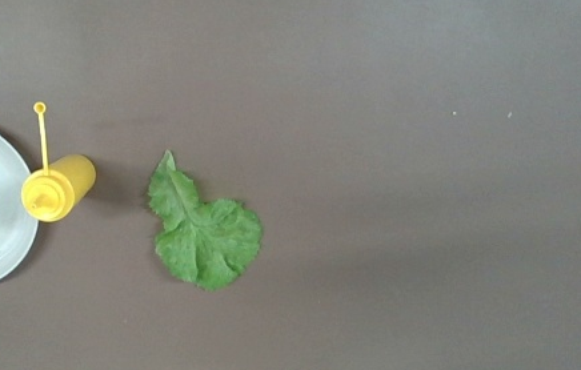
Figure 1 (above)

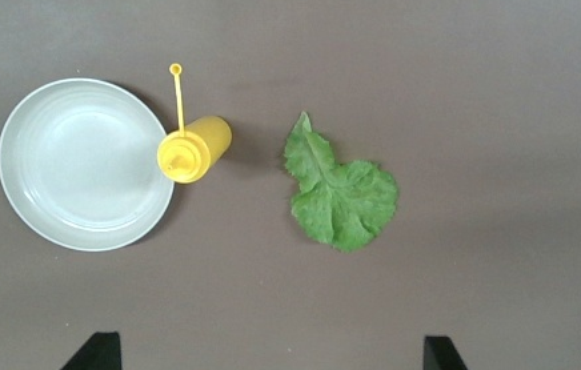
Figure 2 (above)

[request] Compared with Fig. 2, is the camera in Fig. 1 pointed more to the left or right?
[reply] Right
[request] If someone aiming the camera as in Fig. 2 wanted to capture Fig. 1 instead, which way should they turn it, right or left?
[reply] Right
